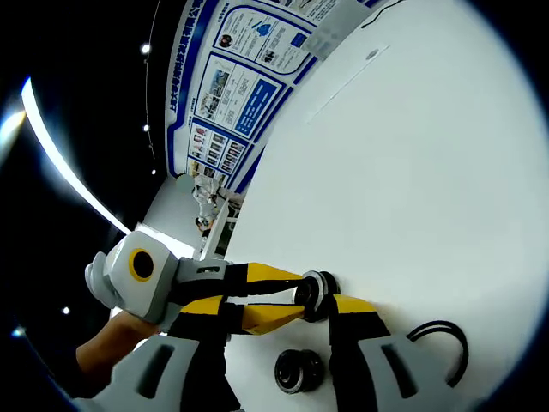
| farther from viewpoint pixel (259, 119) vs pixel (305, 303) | pixel (259, 119) |
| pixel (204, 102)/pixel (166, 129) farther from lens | pixel (166, 129) |
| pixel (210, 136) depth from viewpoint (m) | 2.74 |
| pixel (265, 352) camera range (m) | 0.17 |
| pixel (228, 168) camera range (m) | 3.40 |
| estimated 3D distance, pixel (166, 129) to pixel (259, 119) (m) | 1.84 |
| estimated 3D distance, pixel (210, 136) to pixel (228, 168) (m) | 0.80 |
